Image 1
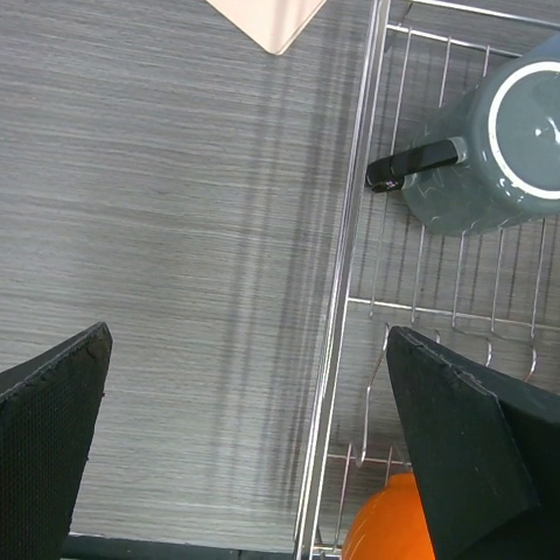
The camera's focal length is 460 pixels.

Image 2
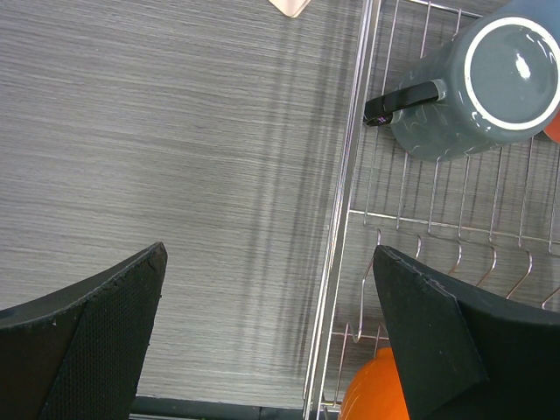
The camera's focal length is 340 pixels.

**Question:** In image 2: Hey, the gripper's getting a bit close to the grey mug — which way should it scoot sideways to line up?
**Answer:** right

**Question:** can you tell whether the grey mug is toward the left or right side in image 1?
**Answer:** right

